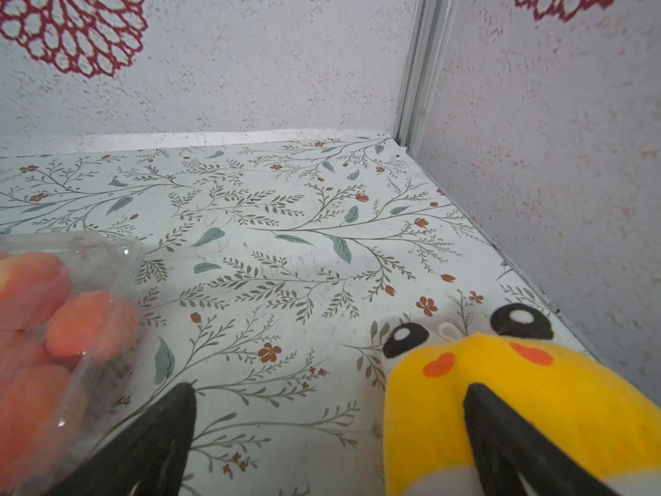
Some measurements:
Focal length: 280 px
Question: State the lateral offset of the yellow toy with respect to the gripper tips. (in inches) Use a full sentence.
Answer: The left-right offset of the yellow toy with respect to the end effector is 3.2 inches right.

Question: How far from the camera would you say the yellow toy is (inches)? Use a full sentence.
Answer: Looking through the camera, the yellow toy is about 3.2 inches away.

